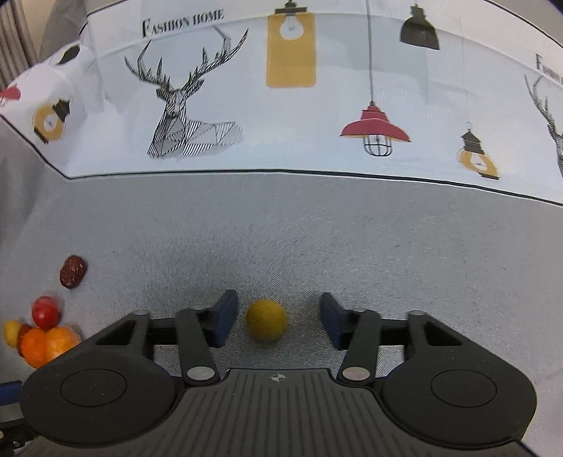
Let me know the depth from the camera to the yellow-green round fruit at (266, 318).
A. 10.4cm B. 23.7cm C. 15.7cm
C. 15.7cm
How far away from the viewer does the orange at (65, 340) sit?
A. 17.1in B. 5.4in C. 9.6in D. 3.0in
B. 5.4in
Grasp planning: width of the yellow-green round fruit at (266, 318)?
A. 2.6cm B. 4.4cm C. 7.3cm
A. 2.6cm
